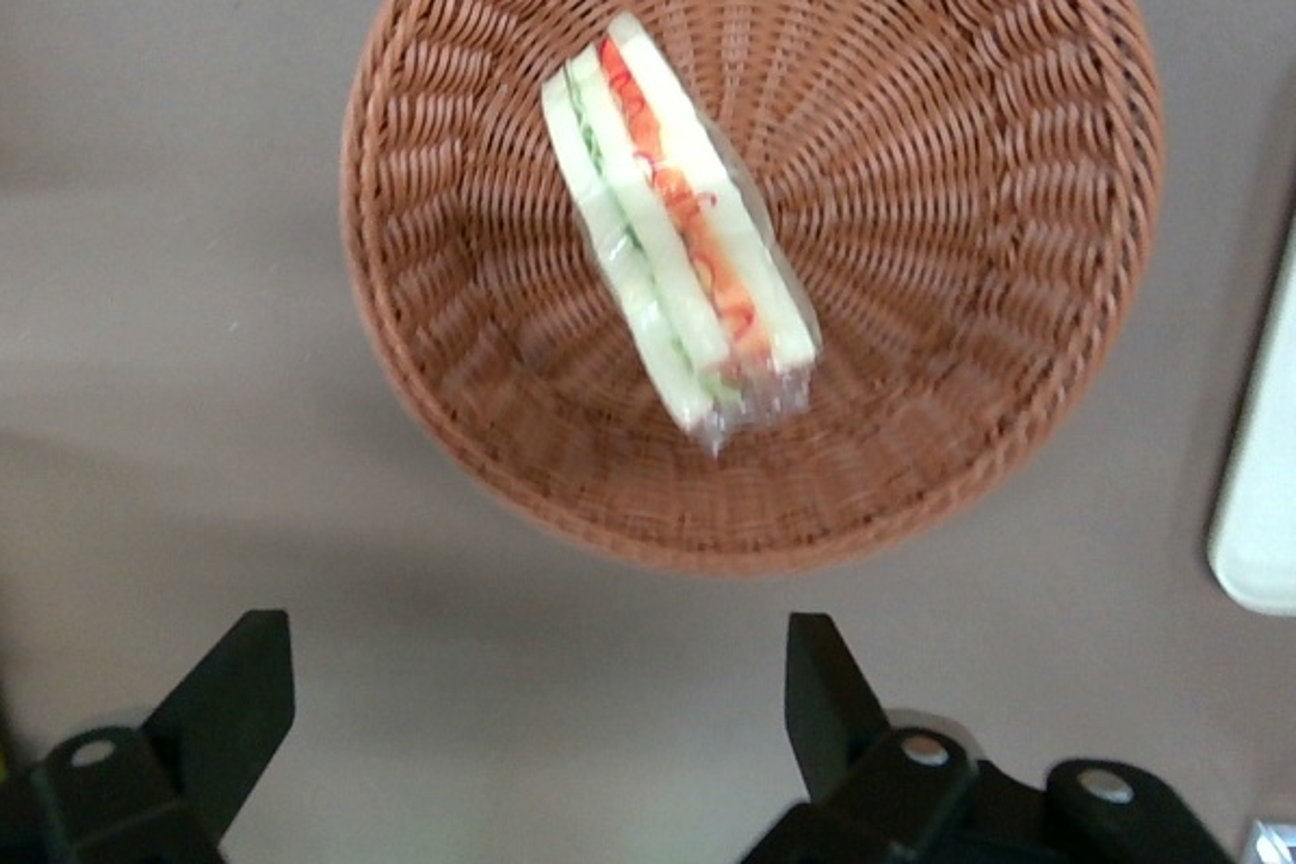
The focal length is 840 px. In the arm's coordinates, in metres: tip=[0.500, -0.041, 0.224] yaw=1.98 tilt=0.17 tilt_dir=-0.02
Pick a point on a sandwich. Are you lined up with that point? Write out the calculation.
Sandwich: at (679, 239)
Going straight down, the gripper lands at: (612, 322)
Gap right in the image ≈ 0.027 m
Gap up in the image ≈ 0.053 m
Image right, in the arm's axes = (cos(yaw), sin(yaw)) = (cos(1.98), sin(1.98)) = (-0.398, 0.917)
Image up, in the arm's axes = (-sin(yaw), cos(yaw)) = (-0.917, -0.398)
Move = gap right × image right + gap up × image up = 0.027 × (-0.398, 0.917) + 0.053 × (-0.917, -0.398) = (-0.059, 0.004) m
Goal = tip + move = (0.500, -0.041) + (-0.059, 0.004) = (0.441, -0.037) m
Length of the move = √((-0.059)² + 0.004²) = 0.059 m
Lined up (within 0.02 m)? 0.059 ≥ 0.02, so no
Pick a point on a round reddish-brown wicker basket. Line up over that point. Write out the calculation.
Round reddish-brown wicker basket: at (972, 128)
Going straight down, the gripper lands at: (612, 322)
Gap right in the image ≈ 0.141 m
Gap up in the image ≈ 0.082 m
Image right, in the arm's axes = (cos(yaw), sin(yaw)) = (cos(1.98), sin(1.98)) = (-0.398, 0.917)
Image up, in the arm's axes = (-sin(yaw), cos(yaw)) = (-0.917, -0.398)
Move = gap right × image right + gap up × image up = 0.141 × (-0.398, 0.917) + 0.082 × (-0.917, -0.398) = (-0.131, 0.097) m
Goal = tip + move = (0.500, -0.041) + (-0.131, 0.097) = (0.369, 0.056) m
Length of the move = √((-0.131)² + 0.097²) = 0.163 m
Lined up already (within 0.02 m)? 0.163 ≥ 0.02, so no
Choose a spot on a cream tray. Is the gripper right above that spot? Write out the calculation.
Cream tray: at (1258, 518)
Going straight down, the gripper lands at: (612, 322)
Gap right in the image ≈ 0.300 m
Gap up in the image ≈ -0.096 m
Image right, in the arm's axes = (cos(yaw), sin(yaw)) = (cos(1.98), sin(1.98)) = (-0.398, 0.917)
Image up, in the arm's axes = (-sin(yaw), cos(yaw)) = (-0.917, -0.398)
Move = gap right × image right + gap up × image up = 0.300 × (-0.398, 0.917) + (-0.096) × (-0.917, -0.398) = (-0.031, 0.313) m
Goal = tip + move = (0.500, -0.041) + (-0.031, 0.313) = (0.469, 0.272) m
Length of the move = √((-0.031)² + 0.313²) = 0.315 m
Lined up (within 0.02 m)? 0.315 ≥ 0.02, so no
